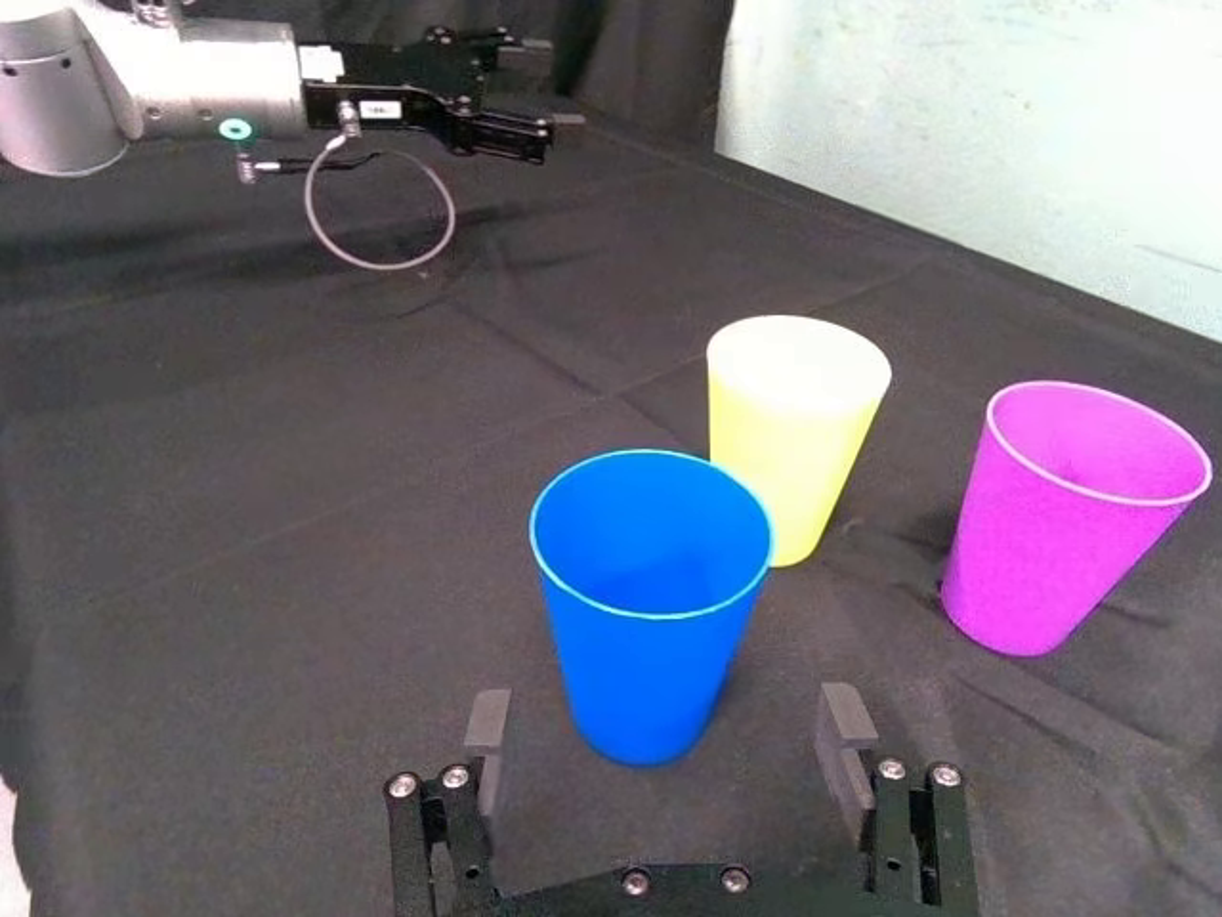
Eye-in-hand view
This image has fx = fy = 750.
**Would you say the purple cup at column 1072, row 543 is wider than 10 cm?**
no

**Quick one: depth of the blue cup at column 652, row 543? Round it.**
Its depth is about 24 cm.

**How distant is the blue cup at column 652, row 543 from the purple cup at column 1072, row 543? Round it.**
About 13 cm apart.

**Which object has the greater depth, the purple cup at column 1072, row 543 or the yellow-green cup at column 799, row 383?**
I think the yellow-green cup.

